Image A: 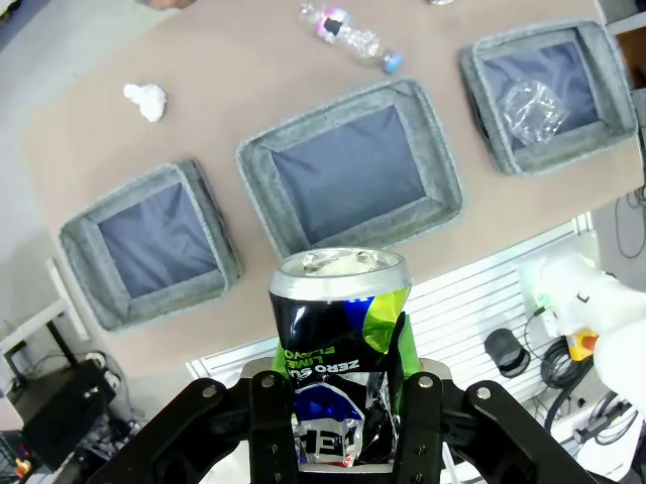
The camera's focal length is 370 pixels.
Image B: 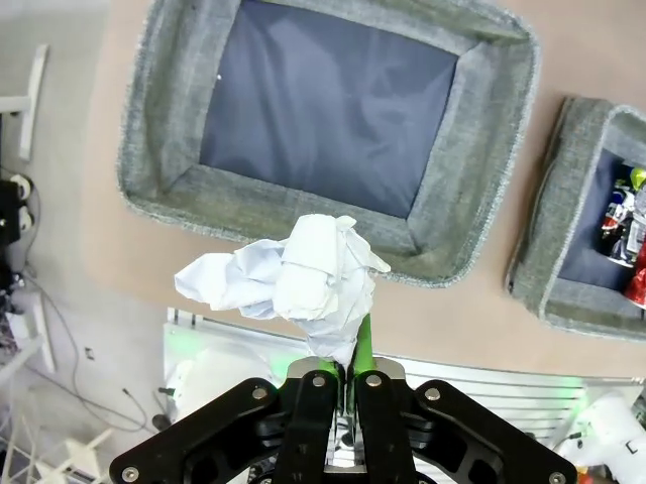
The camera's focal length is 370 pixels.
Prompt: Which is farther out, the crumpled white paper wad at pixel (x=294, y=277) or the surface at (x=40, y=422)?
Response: The surface at (x=40, y=422).

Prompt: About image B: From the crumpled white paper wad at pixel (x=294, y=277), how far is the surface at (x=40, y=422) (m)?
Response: 2.773 metres.

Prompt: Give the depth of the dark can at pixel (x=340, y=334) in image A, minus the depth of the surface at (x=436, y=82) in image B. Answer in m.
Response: -0.186 metres.

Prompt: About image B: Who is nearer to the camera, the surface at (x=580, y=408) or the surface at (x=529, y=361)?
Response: The surface at (x=529, y=361).

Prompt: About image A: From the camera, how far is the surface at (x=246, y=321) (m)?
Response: 0.648 metres.

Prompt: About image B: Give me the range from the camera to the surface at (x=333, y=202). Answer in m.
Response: 0.334 metres.

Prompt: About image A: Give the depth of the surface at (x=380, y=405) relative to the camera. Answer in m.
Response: 0.114 metres.

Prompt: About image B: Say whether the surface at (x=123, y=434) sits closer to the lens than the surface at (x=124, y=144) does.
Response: No.

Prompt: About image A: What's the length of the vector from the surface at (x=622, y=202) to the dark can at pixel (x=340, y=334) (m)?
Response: 2.028 metres.

